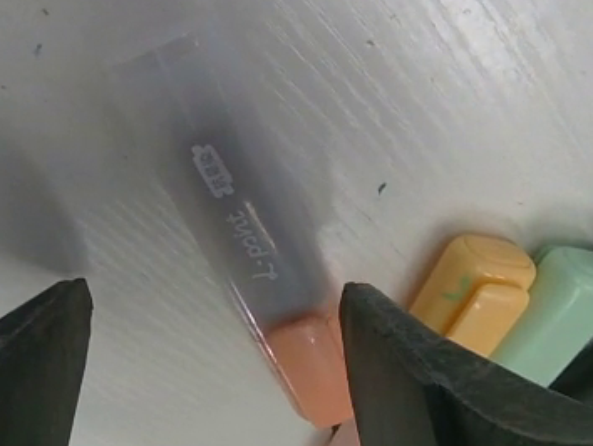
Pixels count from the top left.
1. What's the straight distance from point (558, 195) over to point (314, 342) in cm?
about 7.0 cm
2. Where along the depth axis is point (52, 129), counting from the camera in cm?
about 12.7 cm
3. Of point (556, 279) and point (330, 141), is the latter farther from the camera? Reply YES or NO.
NO
